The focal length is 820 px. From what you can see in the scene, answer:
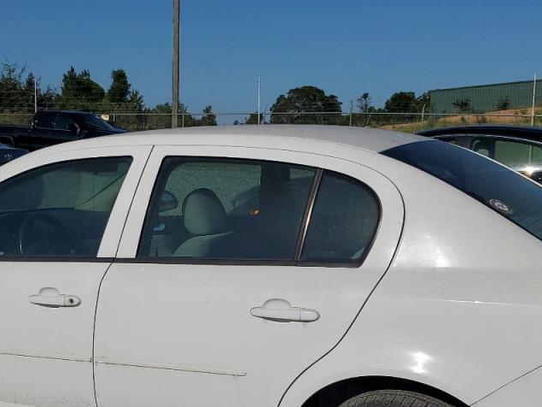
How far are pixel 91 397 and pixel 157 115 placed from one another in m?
28.6

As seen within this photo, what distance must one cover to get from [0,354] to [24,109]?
34616 mm

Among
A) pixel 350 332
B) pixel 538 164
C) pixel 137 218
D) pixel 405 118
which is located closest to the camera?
pixel 350 332

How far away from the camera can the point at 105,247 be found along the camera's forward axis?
3.43 m

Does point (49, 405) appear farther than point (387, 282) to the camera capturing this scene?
Yes

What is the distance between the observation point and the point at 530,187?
3649 mm

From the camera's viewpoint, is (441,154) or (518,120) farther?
(518,120)

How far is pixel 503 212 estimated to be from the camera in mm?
3084

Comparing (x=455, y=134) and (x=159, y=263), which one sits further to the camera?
(x=455, y=134)

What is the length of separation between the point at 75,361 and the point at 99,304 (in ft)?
0.91

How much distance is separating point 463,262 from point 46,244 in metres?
1.85

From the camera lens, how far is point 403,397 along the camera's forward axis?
112 inches

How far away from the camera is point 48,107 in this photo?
3781 centimetres

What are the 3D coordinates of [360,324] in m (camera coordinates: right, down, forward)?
(0.31, 0.42, 2.88)

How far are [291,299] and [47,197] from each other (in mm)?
1595

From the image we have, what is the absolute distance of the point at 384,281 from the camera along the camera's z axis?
114 inches

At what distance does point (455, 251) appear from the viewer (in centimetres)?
290

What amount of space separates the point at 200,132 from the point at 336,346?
46.8 inches

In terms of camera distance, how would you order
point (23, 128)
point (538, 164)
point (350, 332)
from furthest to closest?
point (23, 128), point (538, 164), point (350, 332)

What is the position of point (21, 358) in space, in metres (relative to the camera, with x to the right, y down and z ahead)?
(-1.09, 0.67, 3.48)

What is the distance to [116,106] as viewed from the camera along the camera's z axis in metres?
34.5

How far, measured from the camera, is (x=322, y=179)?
3183 millimetres

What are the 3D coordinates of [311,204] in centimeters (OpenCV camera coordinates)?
(15, 1, 317)
